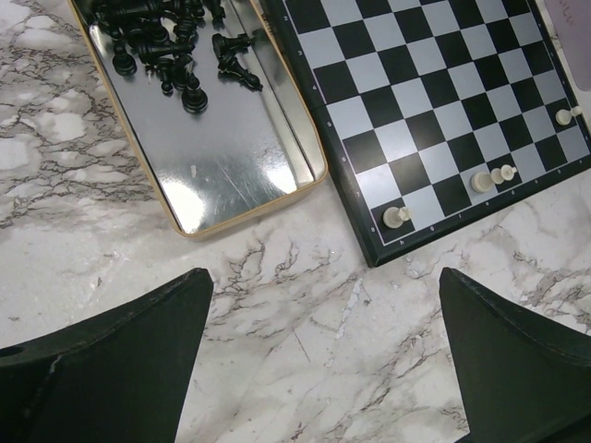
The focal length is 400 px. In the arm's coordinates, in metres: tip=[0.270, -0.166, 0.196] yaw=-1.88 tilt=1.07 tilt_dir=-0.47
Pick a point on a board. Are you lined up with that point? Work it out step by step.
Board: at (430, 76)
Going straight down, the gripper lands at: (269, 287)
Gap right in the image ≈ 0.138 m
Gap up in the image ≈ 0.192 m
Image right, in the arm's axes = (cos(yaw), sin(yaw)) = (cos(-1.88), sin(-1.88)) = (-0.304, -0.953)
Image up, in the arm's axes = (-sin(yaw), cos(yaw)) = (0.953, -0.304)
Move = gap right × image right + gap up × image up = 0.138 × (-0.304, -0.953) + 0.192 × (0.953, -0.304) = (0.141, -0.190) m
New position = tip + move = (0.270, -0.166) + (0.141, -0.190) = (0.411, -0.356) m
Length of the move = √(0.141² + (-0.190)²) = 0.237 m
Lined up (within 0.02 m)? 0.237 ≥ 0.02, so no
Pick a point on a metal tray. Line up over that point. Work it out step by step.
Metal tray: at (232, 161)
Going straight down, the gripper lands at: (269, 287)
Gap right in the image ≈ -0.034 m
Gap up in the image ≈ 0.099 m
Image right, in the arm's axes = (cos(yaw), sin(yaw)) = (cos(-1.88), sin(-1.88)) = (-0.304, -0.953)
Image up, in the arm's axes = (-sin(yaw), cos(yaw)) = (0.953, -0.304)
Move = gap right × image right + gap up × image up = -0.034 × (-0.304, -0.953) + 0.099 × (0.953, -0.304) = (0.105, 0.002) m
New position = tip + move = (0.270, -0.166) + (0.105, 0.002) = (0.375, -0.164) m
Length of the move = √(0.105² + 0.002²) = 0.105 m
Lined up before the move (within 0.02 m)? 0.105 ≥ 0.02, so no
